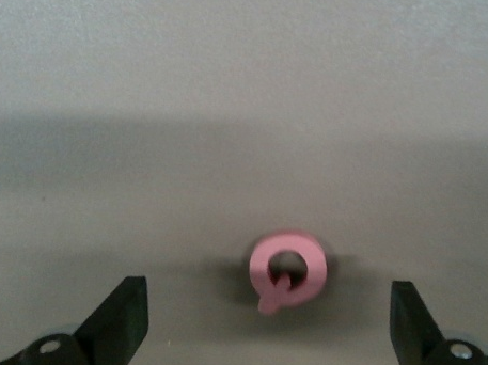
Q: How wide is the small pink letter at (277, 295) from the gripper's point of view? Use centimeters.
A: 3.2
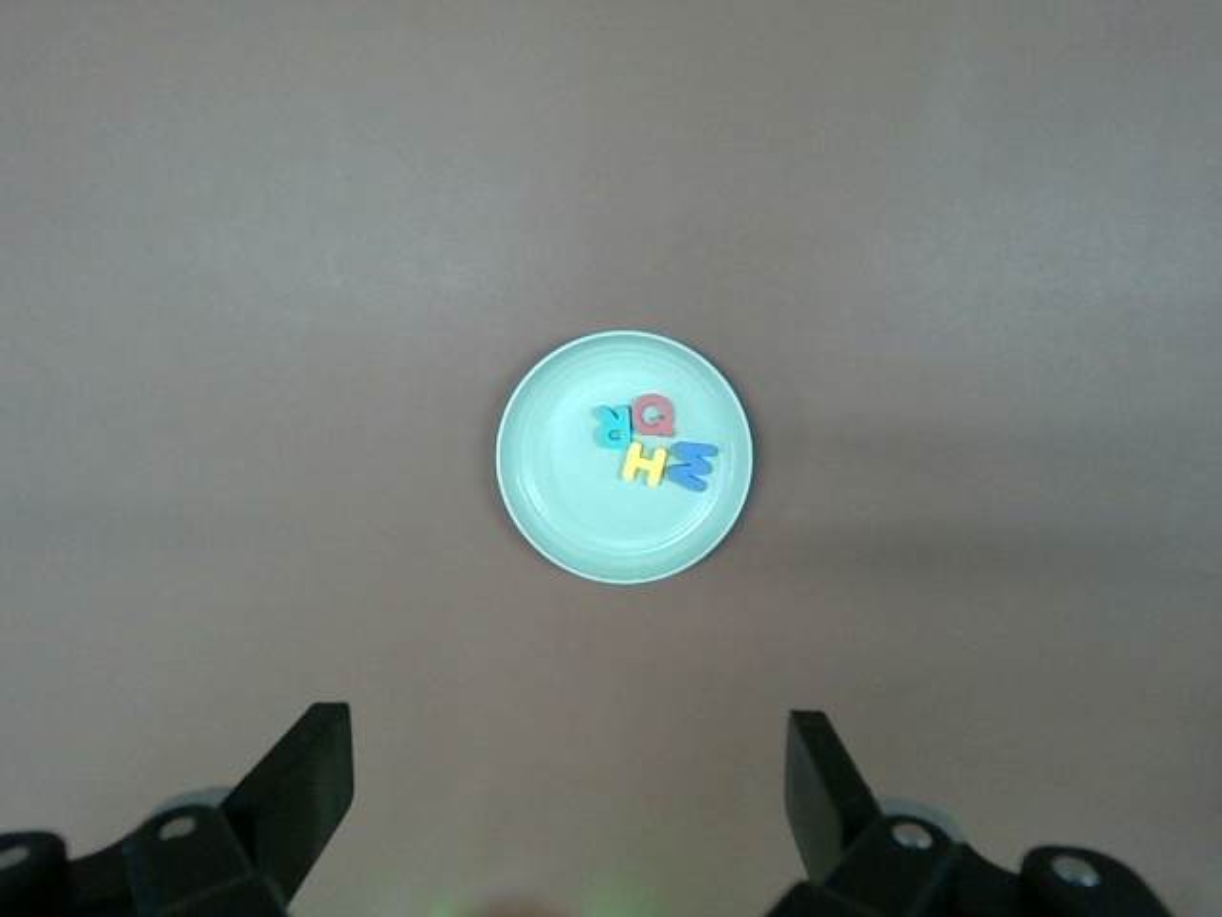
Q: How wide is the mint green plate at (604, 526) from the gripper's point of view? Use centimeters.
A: 19.8
